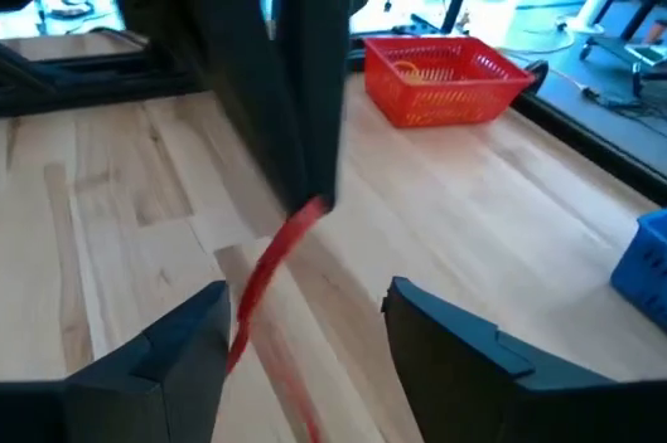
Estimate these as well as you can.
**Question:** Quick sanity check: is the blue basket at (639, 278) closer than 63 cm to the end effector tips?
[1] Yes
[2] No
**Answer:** [1]

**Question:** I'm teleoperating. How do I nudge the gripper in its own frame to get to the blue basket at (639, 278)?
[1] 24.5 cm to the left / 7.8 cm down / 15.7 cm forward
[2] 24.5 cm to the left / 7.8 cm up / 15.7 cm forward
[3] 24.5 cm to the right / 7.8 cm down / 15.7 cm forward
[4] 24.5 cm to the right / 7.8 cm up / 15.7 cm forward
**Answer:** [3]

